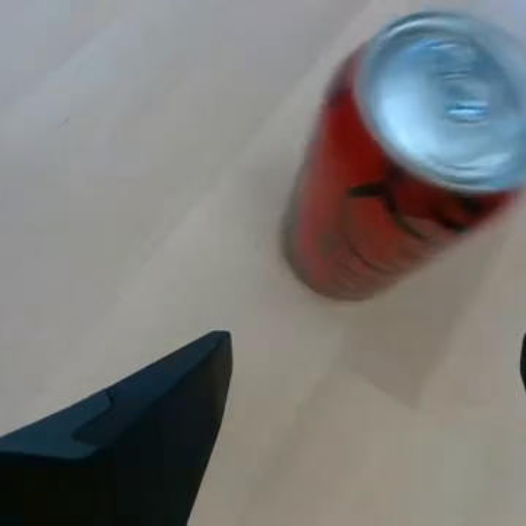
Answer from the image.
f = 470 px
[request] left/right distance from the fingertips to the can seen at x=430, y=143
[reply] Right by 1.6 centimeters.
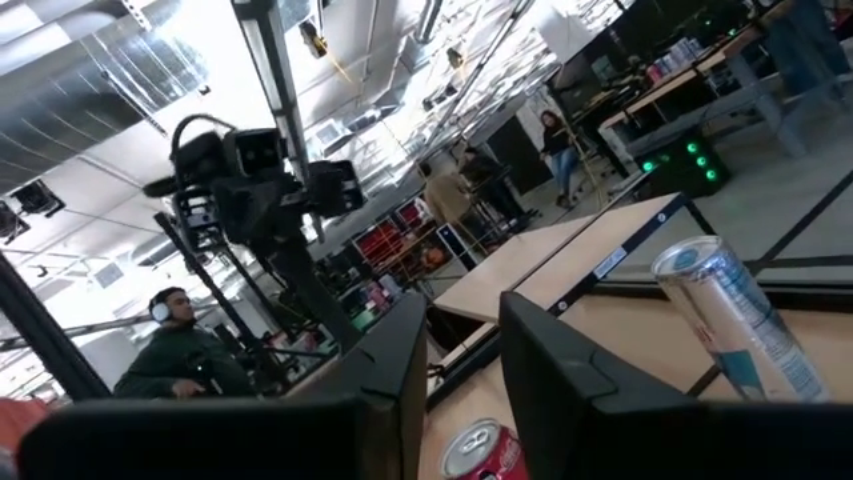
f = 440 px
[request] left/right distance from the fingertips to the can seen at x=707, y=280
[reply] Right by 17.9 centimeters.
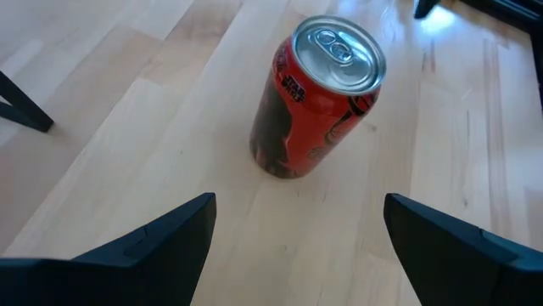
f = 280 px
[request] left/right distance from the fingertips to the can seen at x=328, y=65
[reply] Right by 1.9 centimeters.
